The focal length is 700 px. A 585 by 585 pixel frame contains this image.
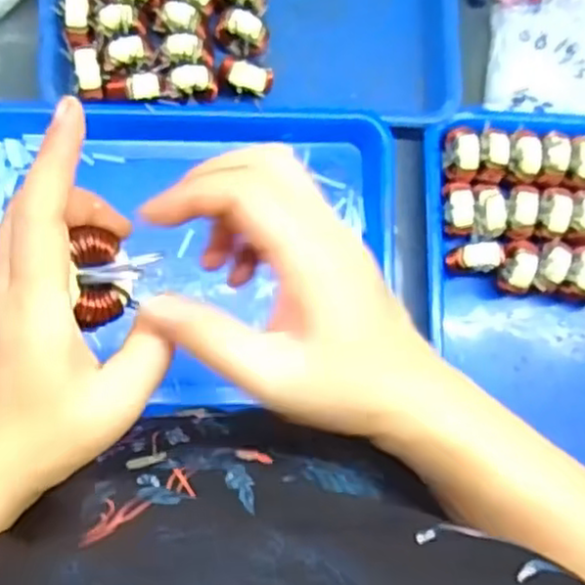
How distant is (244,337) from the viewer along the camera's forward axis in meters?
0.272

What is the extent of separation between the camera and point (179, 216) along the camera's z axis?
274 millimetres

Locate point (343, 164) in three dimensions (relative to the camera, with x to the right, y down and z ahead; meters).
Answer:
(0.038, -0.102, 0.596)

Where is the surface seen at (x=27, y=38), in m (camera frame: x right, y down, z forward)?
(-0.215, -0.203, 0.560)

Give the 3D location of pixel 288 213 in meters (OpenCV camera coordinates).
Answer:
(-0.003, -0.029, 0.273)

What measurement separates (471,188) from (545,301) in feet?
0.394

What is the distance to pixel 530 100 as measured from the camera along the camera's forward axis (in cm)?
62.2

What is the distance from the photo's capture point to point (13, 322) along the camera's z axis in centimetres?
25.6

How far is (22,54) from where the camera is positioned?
22.21 inches

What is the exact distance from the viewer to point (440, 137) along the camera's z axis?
59.5cm

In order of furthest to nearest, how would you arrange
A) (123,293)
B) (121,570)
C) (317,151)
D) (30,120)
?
(317,151)
(30,120)
(123,293)
(121,570)

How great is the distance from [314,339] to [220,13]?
39.3cm

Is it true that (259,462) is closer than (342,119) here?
Yes

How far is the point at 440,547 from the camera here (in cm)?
22.4

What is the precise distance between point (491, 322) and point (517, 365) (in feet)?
0.136

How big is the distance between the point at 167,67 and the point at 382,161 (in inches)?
7.17

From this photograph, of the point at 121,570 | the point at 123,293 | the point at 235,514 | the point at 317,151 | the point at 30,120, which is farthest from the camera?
the point at 317,151

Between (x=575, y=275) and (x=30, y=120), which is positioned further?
(x=575, y=275)

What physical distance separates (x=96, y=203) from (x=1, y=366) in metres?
0.080

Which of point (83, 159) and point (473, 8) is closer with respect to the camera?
point (83, 159)

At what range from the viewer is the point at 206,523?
8.91 inches

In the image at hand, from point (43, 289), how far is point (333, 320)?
11.1 cm

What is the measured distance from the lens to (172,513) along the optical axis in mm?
231
